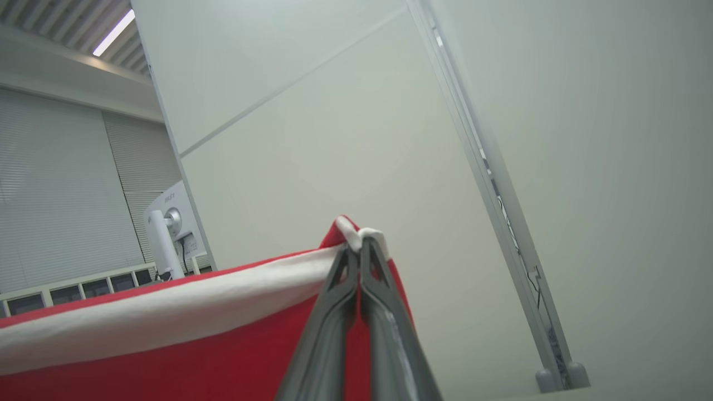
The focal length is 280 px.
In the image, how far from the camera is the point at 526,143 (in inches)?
24.96

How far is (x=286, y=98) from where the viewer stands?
2.792 feet

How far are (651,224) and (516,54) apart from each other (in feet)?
1.56

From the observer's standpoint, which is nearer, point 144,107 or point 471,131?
point 471,131

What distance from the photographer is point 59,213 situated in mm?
2020

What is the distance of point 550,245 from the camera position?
0.64 metres

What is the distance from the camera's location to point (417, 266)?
0.76 metres

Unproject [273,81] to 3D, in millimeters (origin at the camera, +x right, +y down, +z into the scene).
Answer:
(-261, -449, 858)

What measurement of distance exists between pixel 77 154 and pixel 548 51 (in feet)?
10.55

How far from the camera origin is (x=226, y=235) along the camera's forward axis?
993mm

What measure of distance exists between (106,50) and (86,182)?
114.0cm

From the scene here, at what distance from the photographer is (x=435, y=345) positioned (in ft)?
2.48

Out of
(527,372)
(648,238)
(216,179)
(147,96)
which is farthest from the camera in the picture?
(147,96)

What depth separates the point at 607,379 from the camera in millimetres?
619

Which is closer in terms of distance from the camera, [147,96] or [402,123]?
[402,123]

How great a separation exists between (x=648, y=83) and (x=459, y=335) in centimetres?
70.4

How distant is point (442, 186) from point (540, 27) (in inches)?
16.24

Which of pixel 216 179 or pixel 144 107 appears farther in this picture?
pixel 144 107

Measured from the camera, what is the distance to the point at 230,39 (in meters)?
0.90

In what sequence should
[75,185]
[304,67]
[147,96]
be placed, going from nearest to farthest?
1. [304,67]
2. [75,185]
3. [147,96]

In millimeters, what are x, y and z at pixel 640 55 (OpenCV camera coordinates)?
(592, -352, 533)

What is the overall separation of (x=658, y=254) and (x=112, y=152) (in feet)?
11.59

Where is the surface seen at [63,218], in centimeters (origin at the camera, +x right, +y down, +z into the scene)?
(-226.5, -4.7, 204.2)
